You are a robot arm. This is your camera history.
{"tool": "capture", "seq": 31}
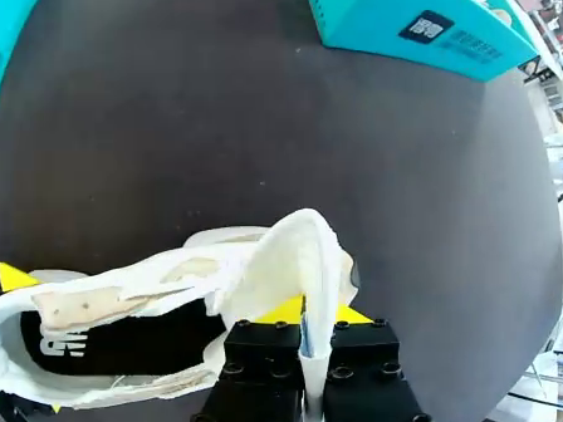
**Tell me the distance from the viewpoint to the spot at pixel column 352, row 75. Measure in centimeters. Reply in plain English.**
25.8 cm, roughly.

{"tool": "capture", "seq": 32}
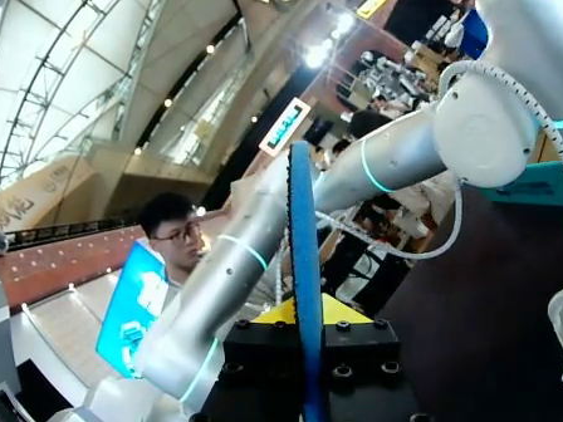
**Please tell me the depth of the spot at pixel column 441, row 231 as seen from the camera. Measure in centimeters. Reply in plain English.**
Looks like 80.3 cm.

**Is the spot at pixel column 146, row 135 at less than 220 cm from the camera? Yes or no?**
No

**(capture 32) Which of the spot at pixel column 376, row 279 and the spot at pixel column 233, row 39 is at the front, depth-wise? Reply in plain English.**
That would be the spot at pixel column 376, row 279.

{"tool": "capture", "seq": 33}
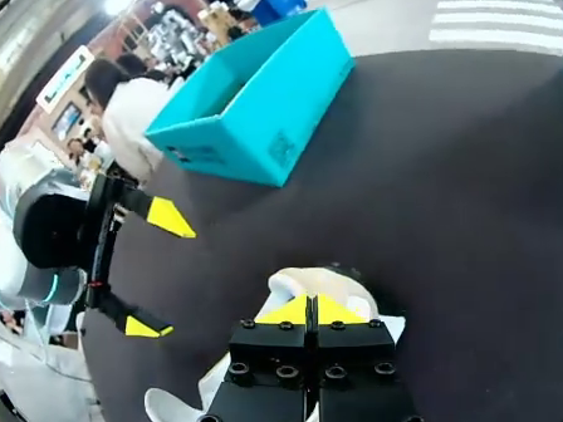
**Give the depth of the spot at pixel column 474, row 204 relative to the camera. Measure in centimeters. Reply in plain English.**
21.0 cm.

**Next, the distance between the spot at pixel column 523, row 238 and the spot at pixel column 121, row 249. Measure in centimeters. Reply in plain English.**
It comes to 83.8 cm.

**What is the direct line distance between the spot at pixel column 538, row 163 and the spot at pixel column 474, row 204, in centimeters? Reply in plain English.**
9.6 cm or so.

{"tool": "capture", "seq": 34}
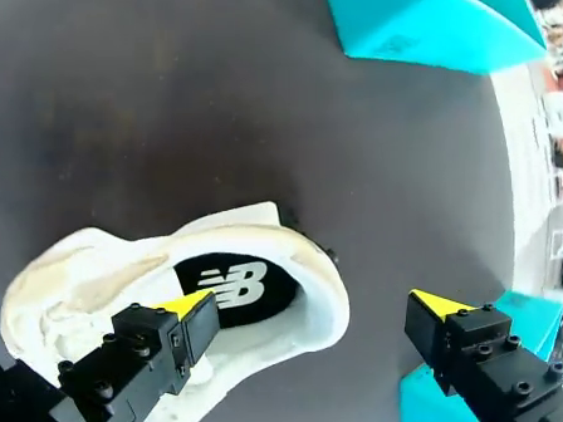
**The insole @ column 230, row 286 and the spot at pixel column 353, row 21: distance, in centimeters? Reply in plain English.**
Estimated: 25.5 cm.

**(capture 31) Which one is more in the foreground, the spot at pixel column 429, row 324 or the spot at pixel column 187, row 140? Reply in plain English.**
That's the spot at pixel column 187, row 140.

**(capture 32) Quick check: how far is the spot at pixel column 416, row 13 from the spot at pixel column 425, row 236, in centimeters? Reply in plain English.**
My estimate is 541.9 cm.

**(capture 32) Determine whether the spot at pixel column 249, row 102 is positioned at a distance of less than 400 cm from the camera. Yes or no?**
No

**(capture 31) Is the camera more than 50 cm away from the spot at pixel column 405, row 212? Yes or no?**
No

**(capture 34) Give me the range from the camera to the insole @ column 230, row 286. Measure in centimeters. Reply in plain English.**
Roughly 17.1 cm from the viewpoint.

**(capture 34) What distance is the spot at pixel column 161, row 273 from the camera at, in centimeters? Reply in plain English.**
The spot at pixel column 161, row 273 sits about 11.4 cm away.

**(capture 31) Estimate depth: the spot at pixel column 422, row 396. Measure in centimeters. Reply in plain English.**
Roughly 23.9 cm.

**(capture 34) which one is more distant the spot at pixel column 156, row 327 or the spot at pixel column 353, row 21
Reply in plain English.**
The spot at pixel column 353, row 21 is more distant.

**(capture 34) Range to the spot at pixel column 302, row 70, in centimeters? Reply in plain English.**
It's 22.2 cm away.

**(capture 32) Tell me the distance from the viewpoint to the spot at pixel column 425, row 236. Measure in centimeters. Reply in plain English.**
That's 229.0 cm.

